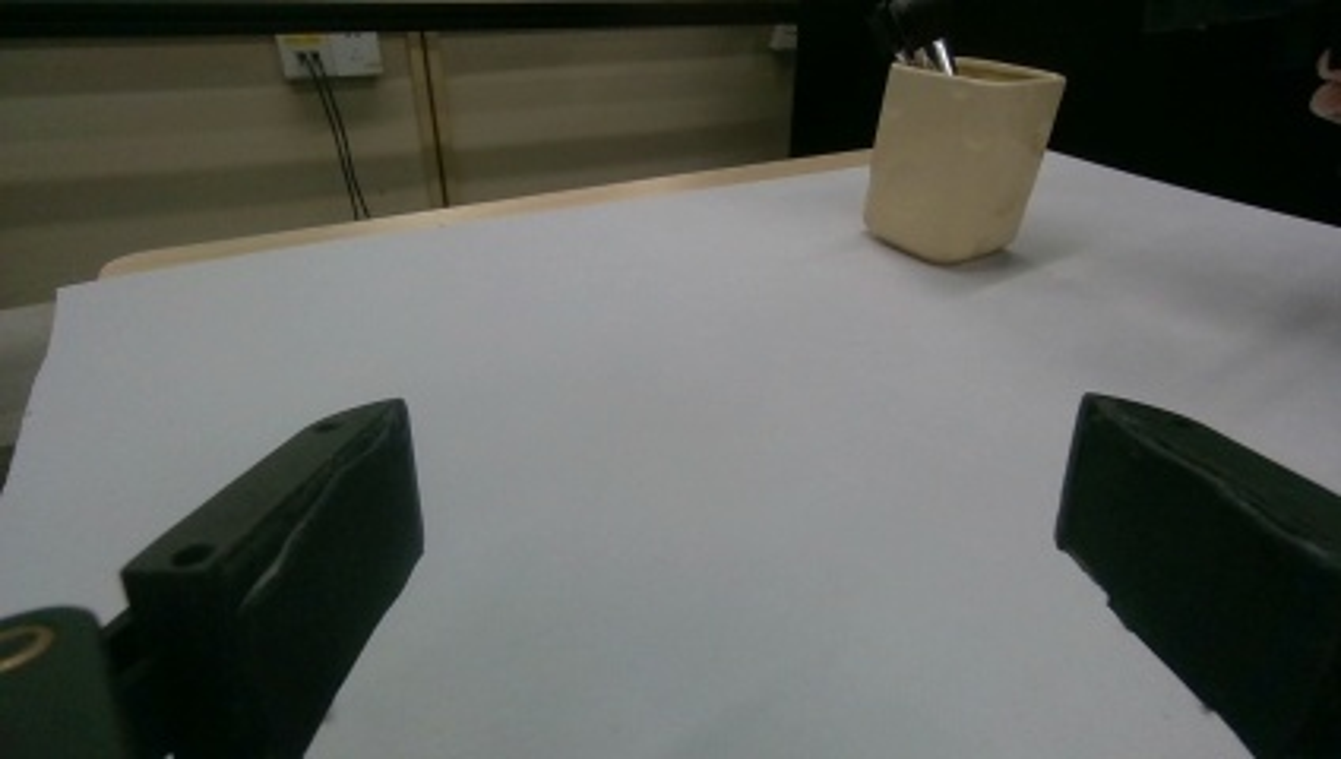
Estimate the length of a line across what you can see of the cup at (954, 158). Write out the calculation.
True size ≈ 9.6 cm
Edge pixels: (876, 142), (1034, 176)
Size in the image = √((1034 − 876)² + (176 − 142)²) = 162 px
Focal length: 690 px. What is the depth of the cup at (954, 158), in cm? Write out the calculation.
Distance from the camera = focal length × true size ÷ size in the image = 690 × 9.6 ÷ 162 = 40.9 cm
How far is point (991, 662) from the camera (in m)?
0.194
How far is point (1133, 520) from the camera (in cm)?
8.1
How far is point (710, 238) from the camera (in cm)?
45.0
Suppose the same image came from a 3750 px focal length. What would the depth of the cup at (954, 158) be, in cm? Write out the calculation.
Distance from the camera = focal length × true size ÷ size in the image = 3750 × 9.6 ÷ 162 = 222.2 cm
